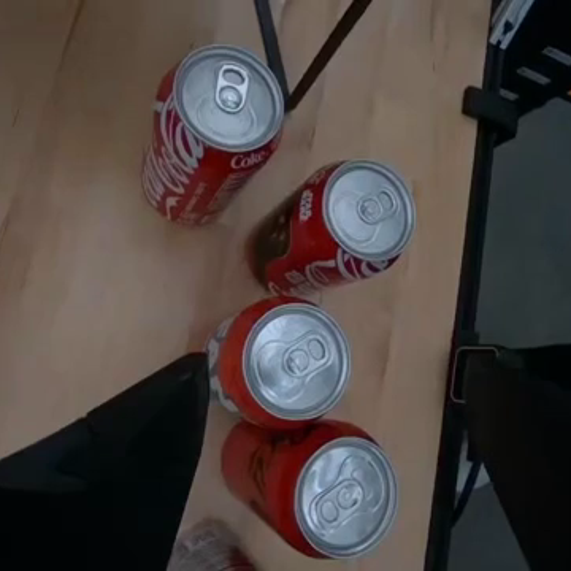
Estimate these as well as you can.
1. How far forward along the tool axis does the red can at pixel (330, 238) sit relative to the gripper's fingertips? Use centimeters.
about 15.3 centimeters
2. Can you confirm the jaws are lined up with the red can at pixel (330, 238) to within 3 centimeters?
yes
